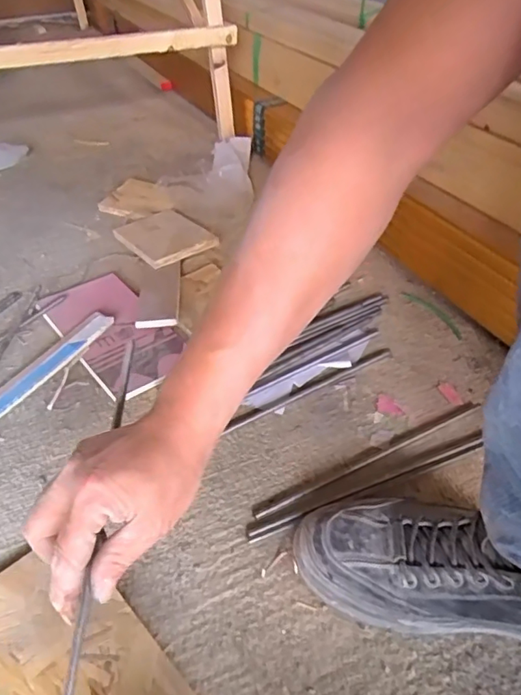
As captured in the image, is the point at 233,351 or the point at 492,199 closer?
the point at 233,351

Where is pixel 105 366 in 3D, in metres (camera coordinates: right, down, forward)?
(-0.185, 0.023, 0.595)

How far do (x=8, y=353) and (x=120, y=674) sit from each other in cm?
40.7

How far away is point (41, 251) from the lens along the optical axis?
79.9 cm

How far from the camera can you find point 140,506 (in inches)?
11.58

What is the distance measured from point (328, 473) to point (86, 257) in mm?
510

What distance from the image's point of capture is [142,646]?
376mm

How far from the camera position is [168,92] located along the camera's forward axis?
4.581ft

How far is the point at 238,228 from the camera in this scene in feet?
2.696

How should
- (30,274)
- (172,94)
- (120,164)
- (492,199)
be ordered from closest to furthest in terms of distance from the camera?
(492,199), (30,274), (120,164), (172,94)

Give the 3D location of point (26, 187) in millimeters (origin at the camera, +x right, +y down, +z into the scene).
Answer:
(-454, -307, 972)

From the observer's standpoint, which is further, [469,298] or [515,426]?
[469,298]

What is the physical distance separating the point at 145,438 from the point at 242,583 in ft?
0.645

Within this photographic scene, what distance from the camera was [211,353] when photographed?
321 mm

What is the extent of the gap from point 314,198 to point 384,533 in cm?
26.9

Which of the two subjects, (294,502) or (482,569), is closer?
(482,569)

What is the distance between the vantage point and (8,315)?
0.677 m

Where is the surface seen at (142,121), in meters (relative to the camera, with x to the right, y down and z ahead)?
(-0.285, -0.533, 1.225)

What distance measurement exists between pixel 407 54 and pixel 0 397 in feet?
1.617

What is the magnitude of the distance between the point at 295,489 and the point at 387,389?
177 mm

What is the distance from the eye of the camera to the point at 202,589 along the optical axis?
1.389ft

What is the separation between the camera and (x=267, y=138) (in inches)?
39.48

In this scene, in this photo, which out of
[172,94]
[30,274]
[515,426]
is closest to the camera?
[515,426]
